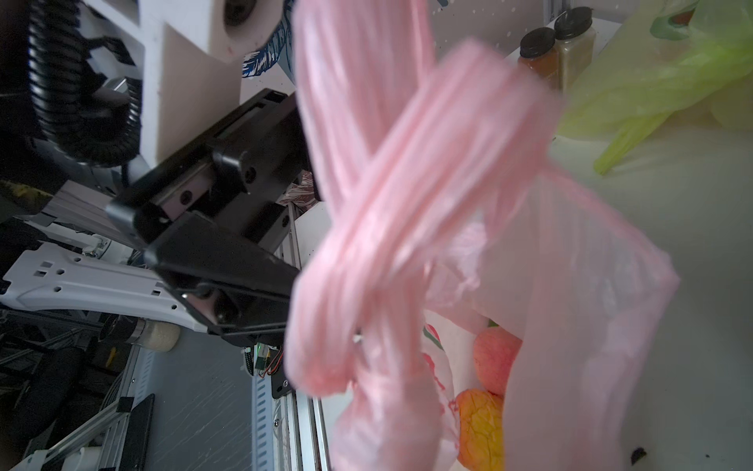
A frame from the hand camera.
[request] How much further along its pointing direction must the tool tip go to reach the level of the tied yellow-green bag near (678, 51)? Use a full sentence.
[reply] In the gripper's forward direction, the gap from the tips to the tied yellow-green bag near (678, 51) measures 8.1 in.
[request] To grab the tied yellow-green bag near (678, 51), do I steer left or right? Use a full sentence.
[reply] The tied yellow-green bag near (678, 51) is positioned to the gripper's right.
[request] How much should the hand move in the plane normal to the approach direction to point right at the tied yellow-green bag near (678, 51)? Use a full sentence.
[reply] Move the gripper 10.1 in to the right and 4.6 in up.
